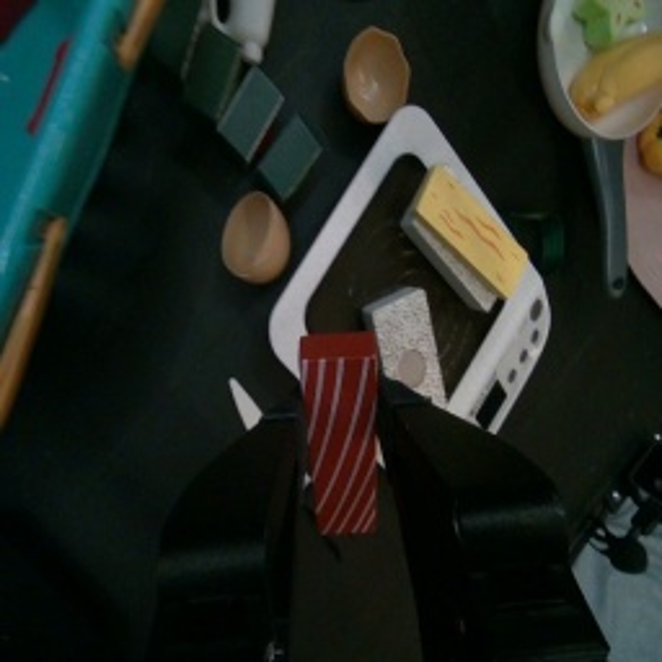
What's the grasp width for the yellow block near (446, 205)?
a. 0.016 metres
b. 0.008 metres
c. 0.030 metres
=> c. 0.030 metres
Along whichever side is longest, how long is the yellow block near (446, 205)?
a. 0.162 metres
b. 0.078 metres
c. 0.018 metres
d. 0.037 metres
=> b. 0.078 metres
